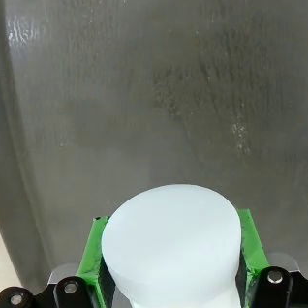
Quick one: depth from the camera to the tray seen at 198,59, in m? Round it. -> 0.19 metres.
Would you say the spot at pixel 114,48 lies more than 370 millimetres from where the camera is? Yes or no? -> No.
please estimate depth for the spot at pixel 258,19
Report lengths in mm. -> 170 millimetres.
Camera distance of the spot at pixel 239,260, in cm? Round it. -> 12 centimetres.
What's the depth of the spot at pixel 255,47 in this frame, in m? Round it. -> 0.18 metres.
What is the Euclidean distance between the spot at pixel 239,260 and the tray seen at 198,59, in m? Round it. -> 0.11 metres.
